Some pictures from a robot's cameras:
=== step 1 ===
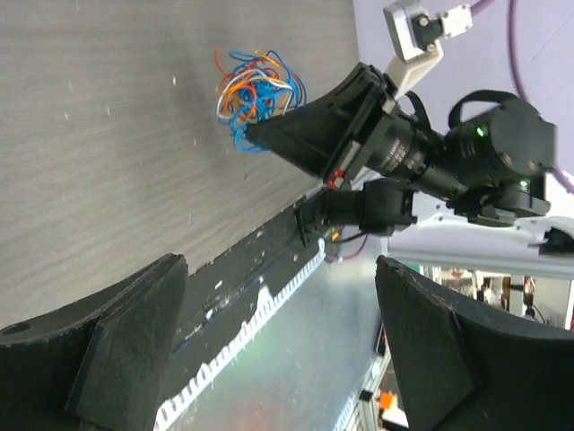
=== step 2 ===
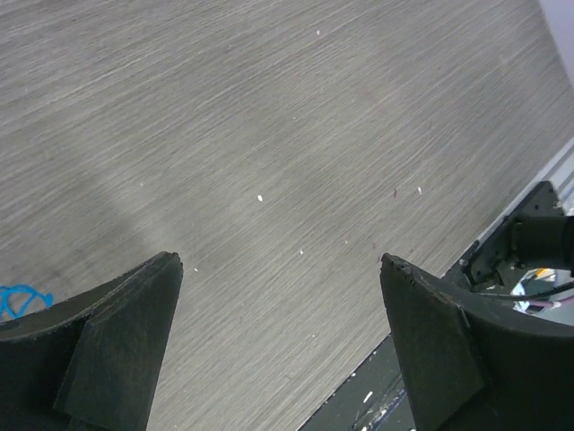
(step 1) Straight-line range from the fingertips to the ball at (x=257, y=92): 194 mm.
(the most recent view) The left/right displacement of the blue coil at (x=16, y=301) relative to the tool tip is 176 mm left.
